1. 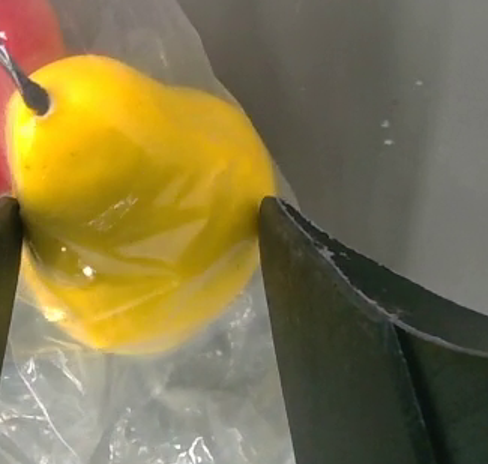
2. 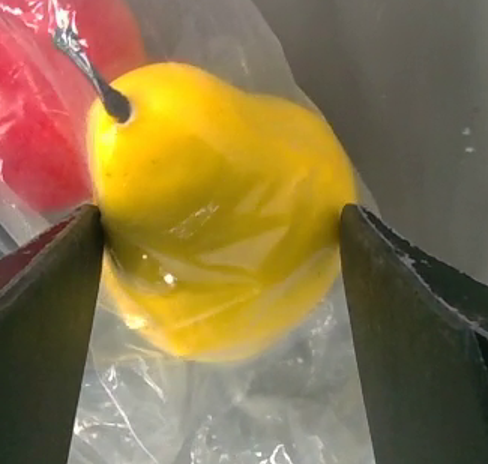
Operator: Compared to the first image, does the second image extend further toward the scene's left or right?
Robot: left
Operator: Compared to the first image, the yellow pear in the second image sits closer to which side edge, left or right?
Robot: right
